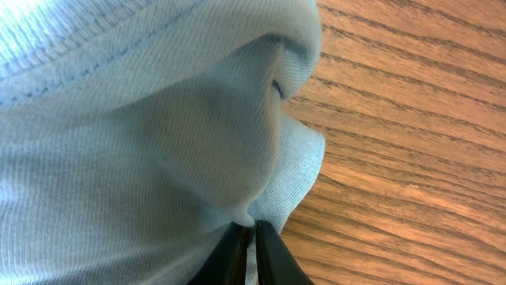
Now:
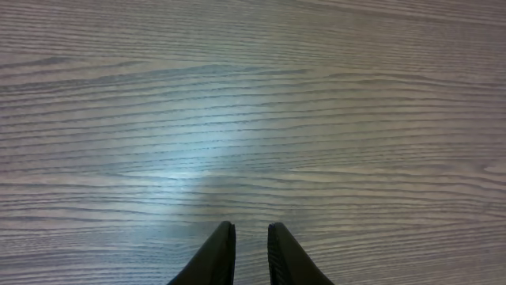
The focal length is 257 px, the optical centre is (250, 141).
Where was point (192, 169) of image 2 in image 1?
[386, 172]
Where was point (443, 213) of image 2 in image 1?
out of view
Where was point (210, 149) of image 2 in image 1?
[443, 136]
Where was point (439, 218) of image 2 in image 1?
out of view
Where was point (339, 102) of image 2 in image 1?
out of view
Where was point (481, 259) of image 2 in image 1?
out of view
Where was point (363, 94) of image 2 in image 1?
out of view
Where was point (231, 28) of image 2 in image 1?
out of view
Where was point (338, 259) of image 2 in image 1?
out of view
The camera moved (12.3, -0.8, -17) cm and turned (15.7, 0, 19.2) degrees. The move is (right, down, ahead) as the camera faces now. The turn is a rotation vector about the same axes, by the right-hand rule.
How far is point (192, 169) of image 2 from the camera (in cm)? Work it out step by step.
Match in image 1: (386, 172)
Lens distortion: small
Without the rotation = (386, 172) rotated by (-15.7, 0, -19.2) degrees = (407, 196)
Disparity in x = 407 − 192 = 215 px
Pixels from centre = 407 − 250 = 157 px
Depth = (focal length × move right − pixels from centre × move ahead) / disparity = (257 × 12.3 − 157 × (-17)) / 215 = (3161.1 − (-2669)) / 215 = 5830.1 / 215 = 27.1 cm
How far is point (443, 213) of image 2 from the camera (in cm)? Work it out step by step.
Match in image 1: out of view, so can't triangulate
Depth ≈ 31.7 cm
